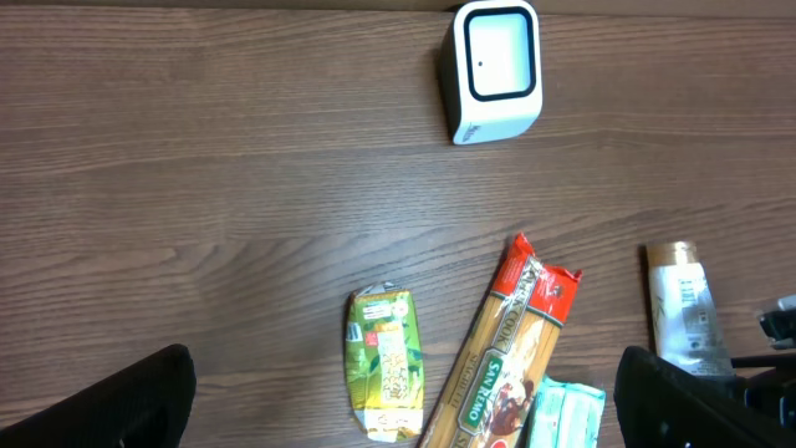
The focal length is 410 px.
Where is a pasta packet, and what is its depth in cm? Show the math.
Position in the image: (382, 337)
Edges: (346, 365), (422, 359)
Span in pixels = √((422 - 346)² + (365 - 359)²) = 76 px
Actual span ≈ 7.2 cm
Distance from the camera = focal length × actual span / span in pixels = 410 × 7.2 / 76 = 38.8 cm
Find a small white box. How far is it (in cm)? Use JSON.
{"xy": [490, 64], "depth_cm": 39.1}
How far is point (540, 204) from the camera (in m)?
0.46
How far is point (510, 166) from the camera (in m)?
0.46
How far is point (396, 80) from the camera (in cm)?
45.3
